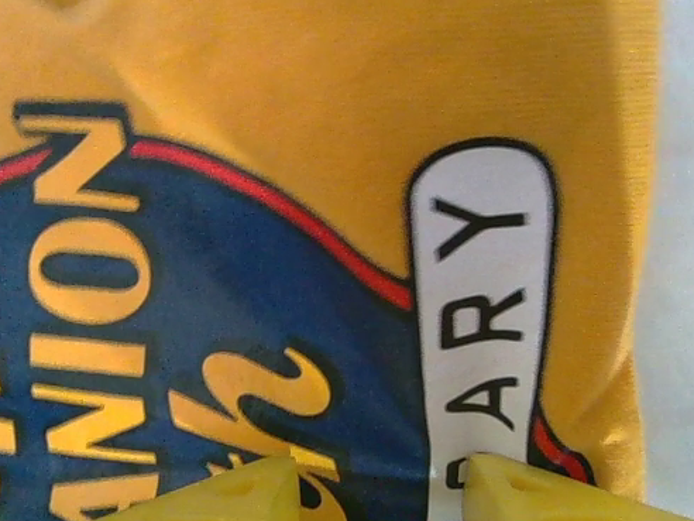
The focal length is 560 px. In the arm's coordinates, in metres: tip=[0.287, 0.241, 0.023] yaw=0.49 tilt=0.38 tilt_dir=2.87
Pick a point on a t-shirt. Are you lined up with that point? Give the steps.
T-shirt: at (299, 196)
Spot straight below the gripper: (390, 468)
Offset right in the image ~ -0.015 m
Offset up in the image ~ 0.048 m
Image right, in the arm's axes = (cos(yaw), sin(yaw)) = (cos(0.49), sin(0.49)) = (0.882, 0.471)
Image up, in the arm's axes = (-sin(yaw), cos(yaw)) = (-0.471, 0.882)
Move = offset right * image right + offset up * image up = -0.015 * (0.882, 0.471) + 0.048 * (-0.471, 0.882) = (-0.036, 0.035) m
New position = tip + move = (0.287, 0.241) + (-0.036, 0.035) = (0.251, 0.276) m
Distance to move = sqrt((-0.036)**2 + 0.035**2) = 0.050 m
Lined up (within 0.02 m)? 0.050 >= 0.02, so no
